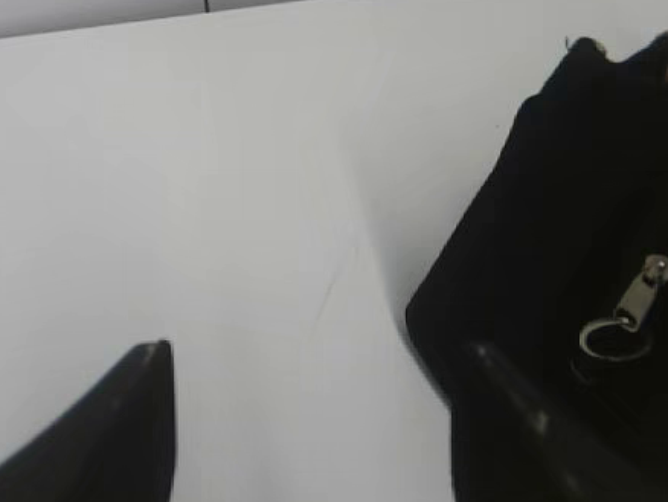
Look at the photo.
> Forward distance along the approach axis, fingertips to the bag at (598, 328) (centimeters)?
12.4 cm
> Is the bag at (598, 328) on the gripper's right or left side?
right
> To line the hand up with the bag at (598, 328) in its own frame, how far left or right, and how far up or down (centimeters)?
right by 9.9 cm; down by 6.1 cm
